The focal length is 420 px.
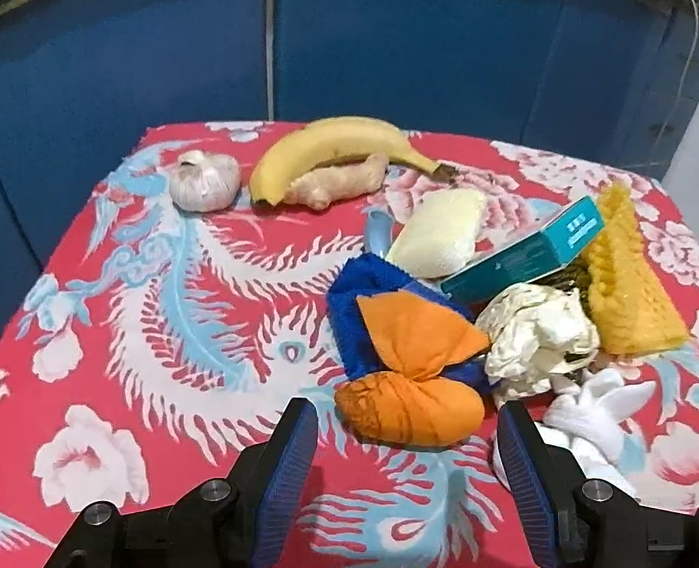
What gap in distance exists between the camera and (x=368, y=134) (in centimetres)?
33.1

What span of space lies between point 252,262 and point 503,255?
15.6 centimetres

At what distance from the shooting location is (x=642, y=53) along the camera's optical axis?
0.65 meters

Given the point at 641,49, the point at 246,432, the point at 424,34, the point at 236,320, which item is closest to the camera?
the point at 246,432

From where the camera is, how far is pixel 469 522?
157 mm

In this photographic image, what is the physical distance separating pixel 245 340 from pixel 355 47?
43.4 centimetres

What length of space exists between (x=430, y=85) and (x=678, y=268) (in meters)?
0.44

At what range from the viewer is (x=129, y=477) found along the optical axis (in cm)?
16.7

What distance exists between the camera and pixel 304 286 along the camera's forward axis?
0.25 metres

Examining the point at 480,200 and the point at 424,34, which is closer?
the point at 480,200

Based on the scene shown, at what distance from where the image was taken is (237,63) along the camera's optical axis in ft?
1.47

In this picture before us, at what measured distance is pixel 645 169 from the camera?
99.4 centimetres

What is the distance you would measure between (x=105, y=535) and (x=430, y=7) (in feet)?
2.00

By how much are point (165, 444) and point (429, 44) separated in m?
0.57

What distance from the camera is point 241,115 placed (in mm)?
501

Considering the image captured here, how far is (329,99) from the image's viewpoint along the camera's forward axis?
534 millimetres

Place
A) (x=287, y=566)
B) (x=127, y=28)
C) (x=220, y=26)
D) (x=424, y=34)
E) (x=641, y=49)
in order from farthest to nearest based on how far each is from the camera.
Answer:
1. (x=641, y=49)
2. (x=424, y=34)
3. (x=220, y=26)
4. (x=127, y=28)
5. (x=287, y=566)

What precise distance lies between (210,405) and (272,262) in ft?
0.34

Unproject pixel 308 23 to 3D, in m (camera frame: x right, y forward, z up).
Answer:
(-0.060, 0.443, 0.317)

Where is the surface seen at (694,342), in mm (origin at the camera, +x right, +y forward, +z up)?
(242, 222, -40)

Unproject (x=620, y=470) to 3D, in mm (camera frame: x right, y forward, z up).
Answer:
(135, 167, -96)

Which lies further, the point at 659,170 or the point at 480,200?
the point at 659,170
